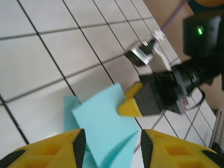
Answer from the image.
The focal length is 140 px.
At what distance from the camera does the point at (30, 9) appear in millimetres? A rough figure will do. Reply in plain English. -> Depth: 272mm.
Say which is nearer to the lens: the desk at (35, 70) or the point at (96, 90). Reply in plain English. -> The desk at (35, 70).
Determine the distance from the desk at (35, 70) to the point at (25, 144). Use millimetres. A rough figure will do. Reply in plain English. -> roughly 118mm
